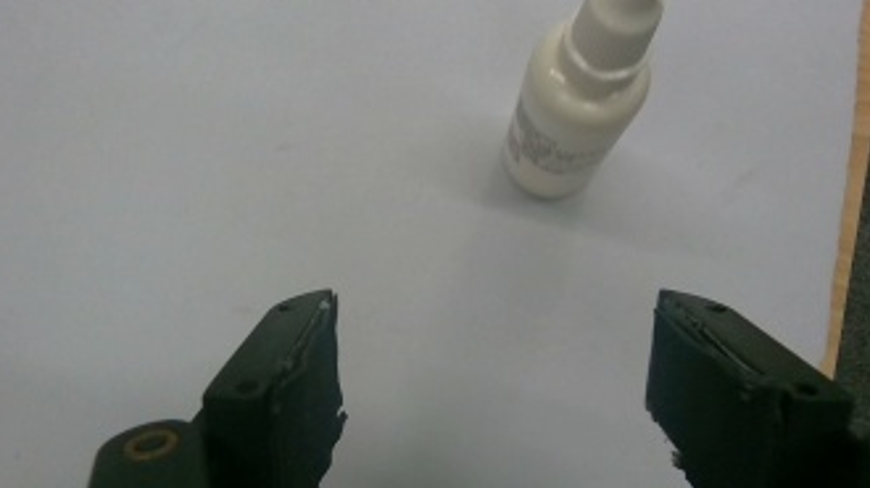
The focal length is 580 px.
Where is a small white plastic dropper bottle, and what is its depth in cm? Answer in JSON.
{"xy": [578, 106], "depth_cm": 13.7}
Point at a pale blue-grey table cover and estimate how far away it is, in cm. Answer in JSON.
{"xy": [151, 141], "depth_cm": 18.5}
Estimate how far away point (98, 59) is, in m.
0.190
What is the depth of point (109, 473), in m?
0.060
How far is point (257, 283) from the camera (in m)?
0.177
